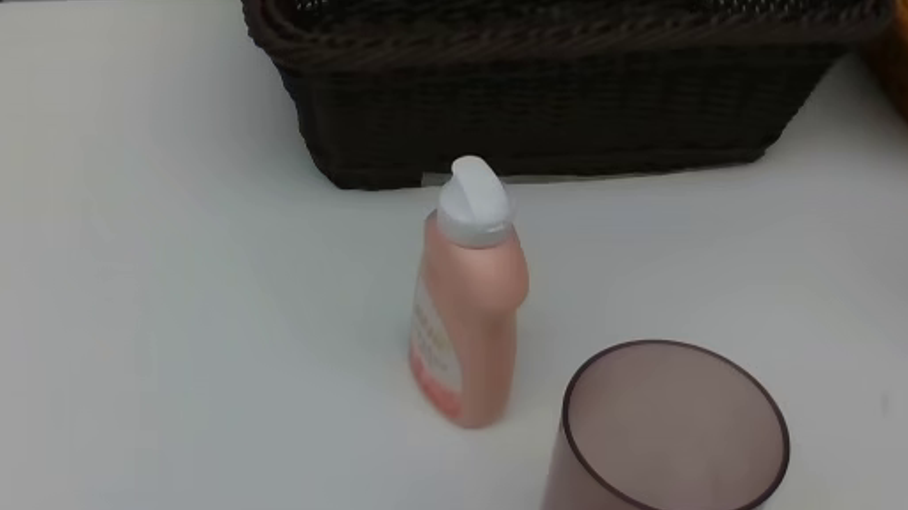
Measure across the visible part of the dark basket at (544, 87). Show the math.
Physical size ≈ 25.9 cm
Edges: (264, 49), (846, 49)
Apparent size = 846 - 264 = 582 px
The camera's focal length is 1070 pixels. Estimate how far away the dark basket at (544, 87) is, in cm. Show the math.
Depth = focal length · physical size / apparent size = 1070 · 25.9 / 582 = 47.6 cm
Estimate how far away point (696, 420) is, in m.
0.382
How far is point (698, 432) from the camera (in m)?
0.384
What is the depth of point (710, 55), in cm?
48.6
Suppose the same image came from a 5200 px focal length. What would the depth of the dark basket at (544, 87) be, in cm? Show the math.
Depth = focal length · physical size / apparent size = 5200 · 25.9 / 582 = 231.4 cm
